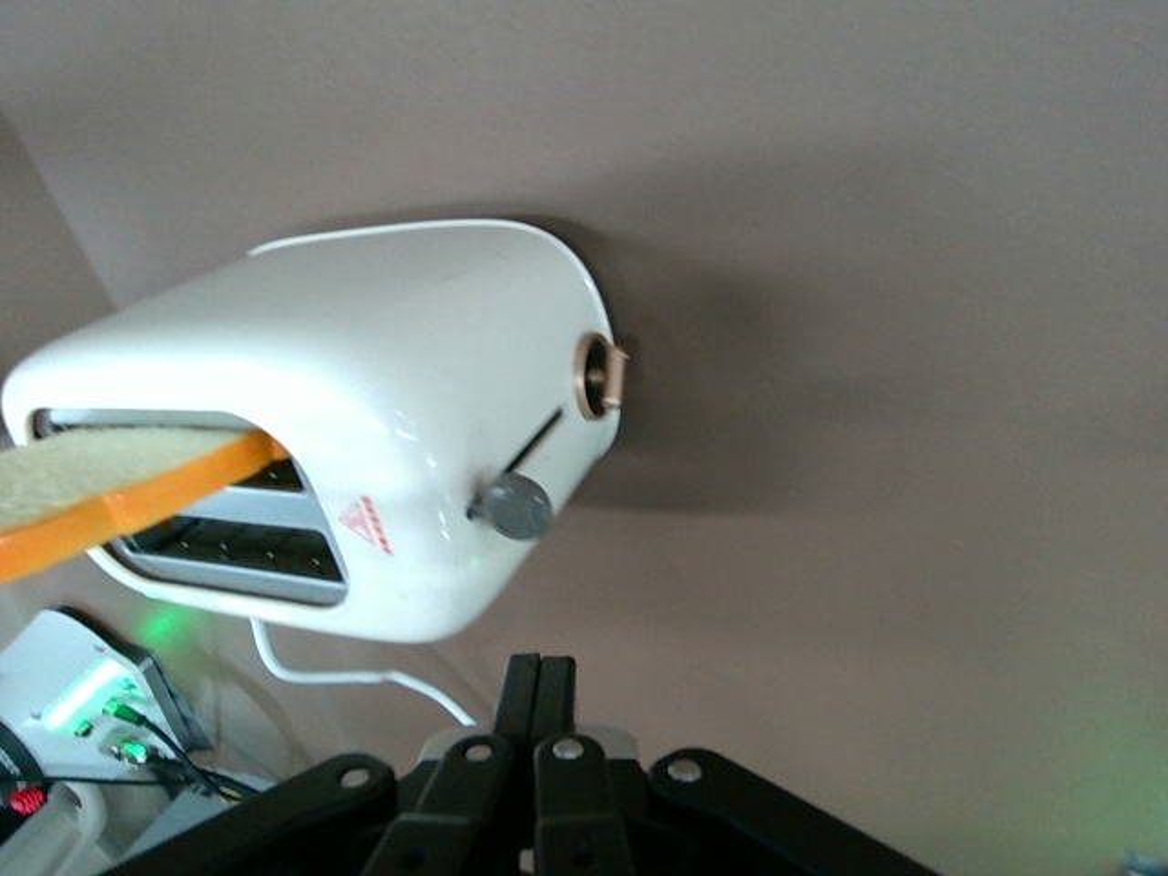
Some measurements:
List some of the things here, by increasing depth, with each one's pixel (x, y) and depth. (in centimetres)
1. bread slice: [68, 493]; 19.9 cm
2. white toaster: [433, 393]; 22.6 cm

